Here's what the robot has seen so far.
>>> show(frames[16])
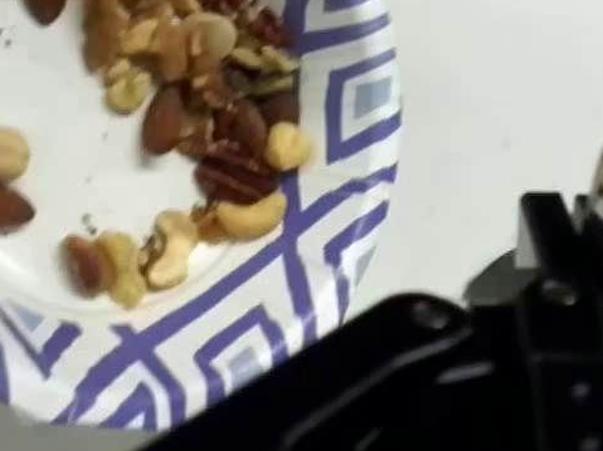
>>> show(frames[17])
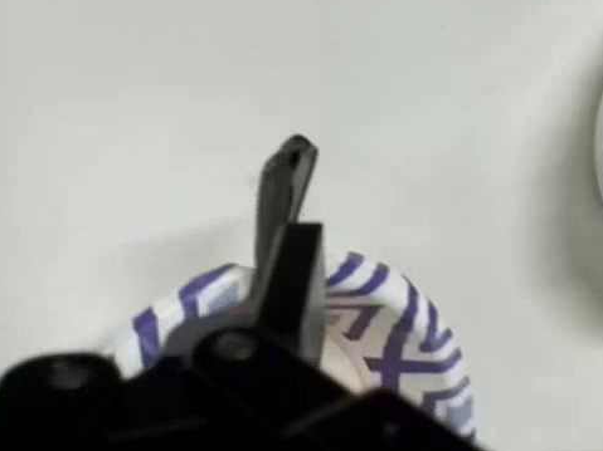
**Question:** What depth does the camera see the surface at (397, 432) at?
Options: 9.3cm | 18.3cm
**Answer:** 9.3cm

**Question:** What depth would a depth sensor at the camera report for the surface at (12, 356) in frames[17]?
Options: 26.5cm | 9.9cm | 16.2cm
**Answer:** 26.5cm

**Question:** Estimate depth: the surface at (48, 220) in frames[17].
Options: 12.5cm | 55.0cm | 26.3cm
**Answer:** 26.3cm

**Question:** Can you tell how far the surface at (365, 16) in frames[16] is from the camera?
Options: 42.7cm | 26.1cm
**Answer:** 26.1cm

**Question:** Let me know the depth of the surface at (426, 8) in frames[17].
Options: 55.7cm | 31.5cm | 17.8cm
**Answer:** 31.5cm

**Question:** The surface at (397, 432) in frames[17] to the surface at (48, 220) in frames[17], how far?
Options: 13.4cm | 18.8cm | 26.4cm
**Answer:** 18.8cm

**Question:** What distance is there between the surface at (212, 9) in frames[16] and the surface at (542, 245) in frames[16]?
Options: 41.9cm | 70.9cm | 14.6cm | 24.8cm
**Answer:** 14.6cm

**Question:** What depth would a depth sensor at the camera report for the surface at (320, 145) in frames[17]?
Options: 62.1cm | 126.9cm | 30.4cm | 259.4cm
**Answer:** 30.4cm

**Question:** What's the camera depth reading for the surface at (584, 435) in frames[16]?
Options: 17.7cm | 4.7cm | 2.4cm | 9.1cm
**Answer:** 9.1cm

